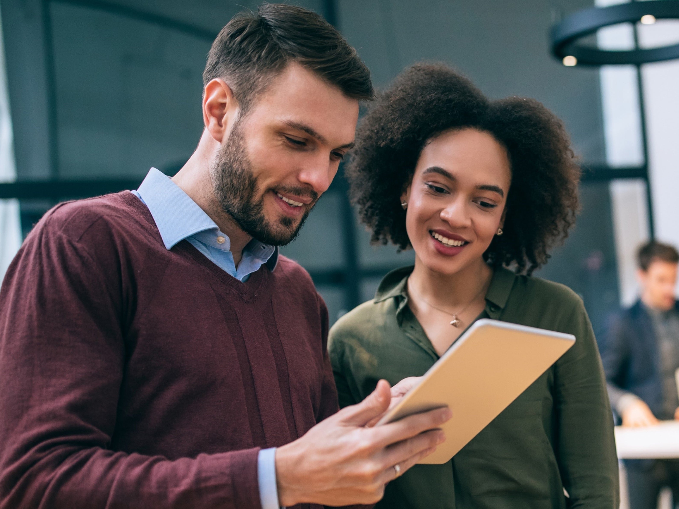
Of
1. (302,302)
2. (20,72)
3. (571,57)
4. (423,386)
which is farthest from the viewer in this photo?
(20,72)

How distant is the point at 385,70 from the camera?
484 centimetres

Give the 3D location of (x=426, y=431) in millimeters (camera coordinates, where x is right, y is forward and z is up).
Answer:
(132, 950, -268)

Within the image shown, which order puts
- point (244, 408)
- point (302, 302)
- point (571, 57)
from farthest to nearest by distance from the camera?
point (571, 57) → point (302, 302) → point (244, 408)

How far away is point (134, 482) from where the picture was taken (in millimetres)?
829

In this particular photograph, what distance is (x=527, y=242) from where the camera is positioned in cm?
177

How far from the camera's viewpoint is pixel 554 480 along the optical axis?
1.44 metres

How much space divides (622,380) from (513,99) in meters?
2.66

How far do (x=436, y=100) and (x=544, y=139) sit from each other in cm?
31

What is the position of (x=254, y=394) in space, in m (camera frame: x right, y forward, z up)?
(-0.15, 1.10, -0.24)

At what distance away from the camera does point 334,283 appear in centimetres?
470

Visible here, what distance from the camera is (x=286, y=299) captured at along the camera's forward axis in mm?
1332

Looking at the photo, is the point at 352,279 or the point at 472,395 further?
the point at 352,279

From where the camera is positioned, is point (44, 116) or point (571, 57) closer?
point (571, 57)

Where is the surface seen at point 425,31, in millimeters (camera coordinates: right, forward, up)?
(680, 4949, 1756)

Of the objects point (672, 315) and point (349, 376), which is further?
point (672, 315)

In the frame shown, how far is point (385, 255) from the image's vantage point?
4.71 m

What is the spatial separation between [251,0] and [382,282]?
3654 millimetres

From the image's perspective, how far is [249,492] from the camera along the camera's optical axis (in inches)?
32.9

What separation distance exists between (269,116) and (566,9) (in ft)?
15.8

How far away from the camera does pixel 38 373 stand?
0.87m

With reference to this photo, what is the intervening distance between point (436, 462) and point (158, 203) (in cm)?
73

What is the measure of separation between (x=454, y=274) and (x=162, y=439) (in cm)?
88
